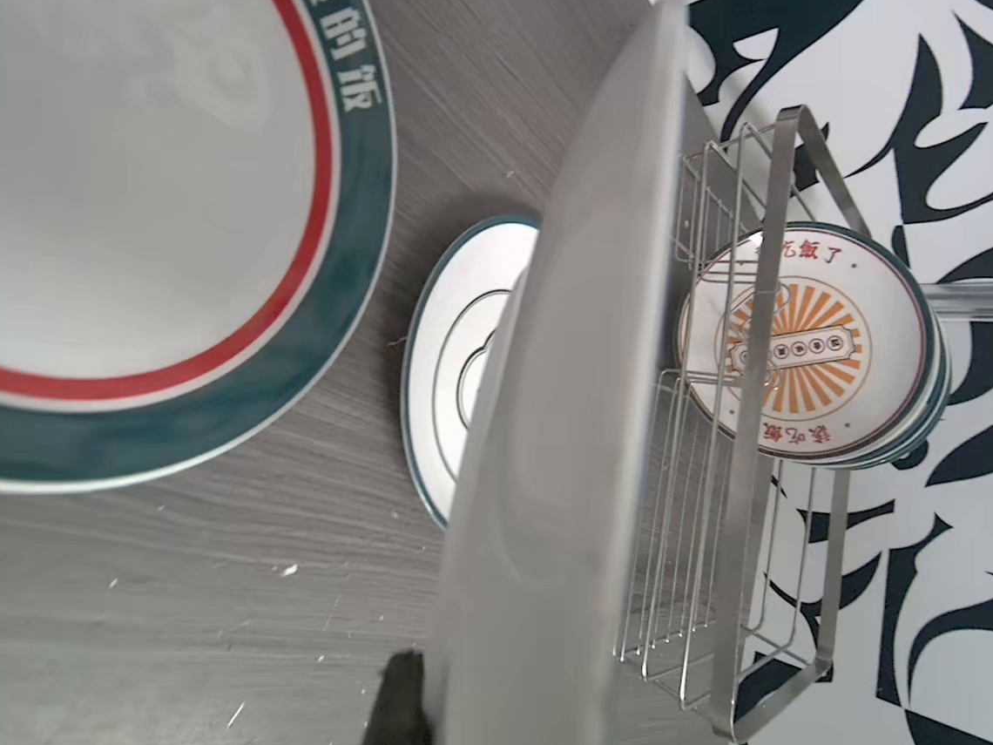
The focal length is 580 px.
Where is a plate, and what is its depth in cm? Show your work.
Position in the image: (456, 312)
Edge pixels: (412, 476), (494, 219)
Apparent size = √((494 − 412)² + (476 − 219)²) = 270 px
Physical size ≈ 13.4 cm
Distance = focal length × physical size ÷ apparent size = 580 × 13.4 ÷ 270 = 28.8 cm
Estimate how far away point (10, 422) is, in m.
0.152
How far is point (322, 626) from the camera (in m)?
0.276
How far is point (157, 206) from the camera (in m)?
0.187
